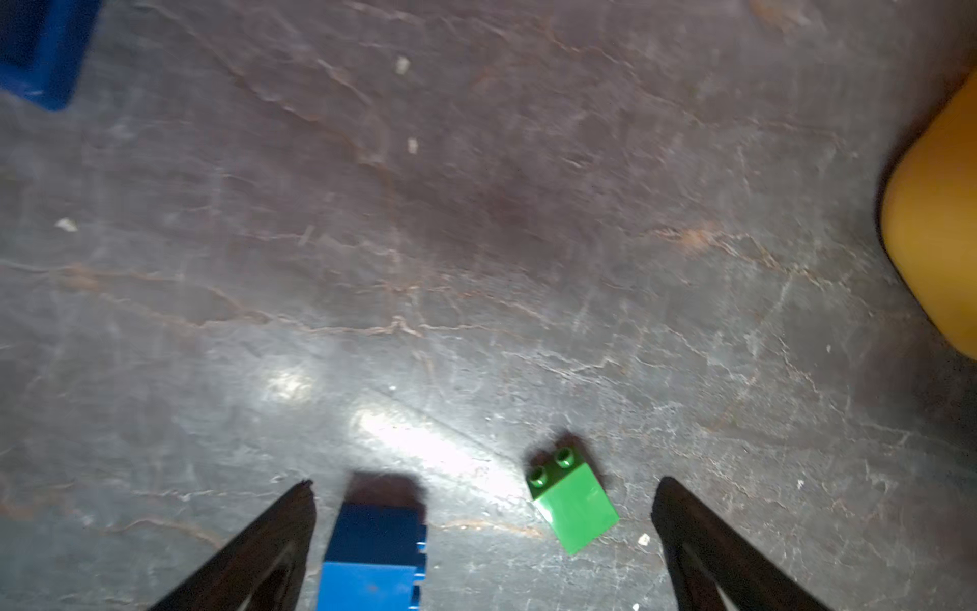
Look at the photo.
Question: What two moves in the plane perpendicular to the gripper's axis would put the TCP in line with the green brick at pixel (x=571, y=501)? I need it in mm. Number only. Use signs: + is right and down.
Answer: 44, 70

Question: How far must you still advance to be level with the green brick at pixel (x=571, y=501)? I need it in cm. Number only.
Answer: 4.9

